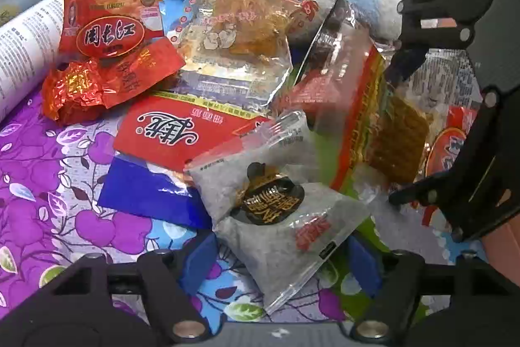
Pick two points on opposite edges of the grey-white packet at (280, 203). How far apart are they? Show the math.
Real size: about 7.8 cm
Opposite edges: (240, 141), (320, 265)
Apparent size = sqrt((320 - 240)^2 + (265 - 141)^2) = 148 px
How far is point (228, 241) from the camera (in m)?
0.15
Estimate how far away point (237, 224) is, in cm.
14.7
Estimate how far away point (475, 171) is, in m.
0.12
